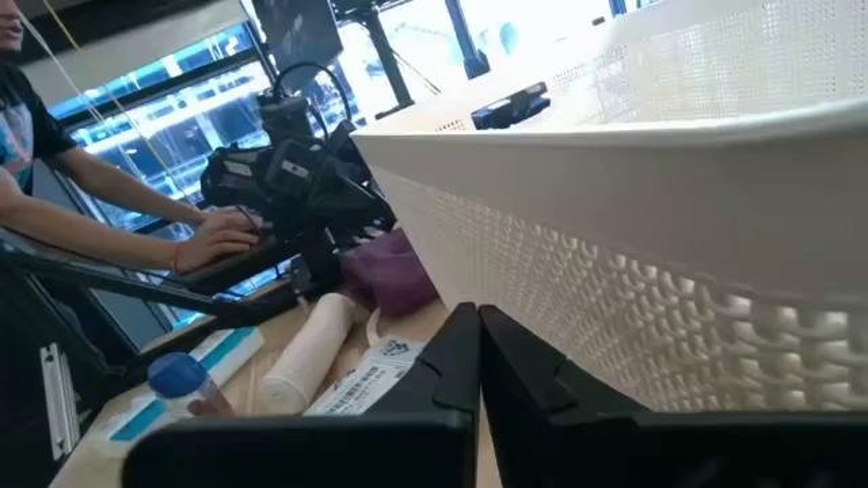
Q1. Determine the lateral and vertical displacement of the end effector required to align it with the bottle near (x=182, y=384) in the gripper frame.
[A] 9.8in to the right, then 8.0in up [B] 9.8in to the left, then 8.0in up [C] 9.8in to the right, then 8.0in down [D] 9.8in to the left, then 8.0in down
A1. D

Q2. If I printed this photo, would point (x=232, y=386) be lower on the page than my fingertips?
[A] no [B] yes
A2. B

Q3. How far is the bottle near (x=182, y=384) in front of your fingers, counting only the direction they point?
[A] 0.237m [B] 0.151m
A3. A

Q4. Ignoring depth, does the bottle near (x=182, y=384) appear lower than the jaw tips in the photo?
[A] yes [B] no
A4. A

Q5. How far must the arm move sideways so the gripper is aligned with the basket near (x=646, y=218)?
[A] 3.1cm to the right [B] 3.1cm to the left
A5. A

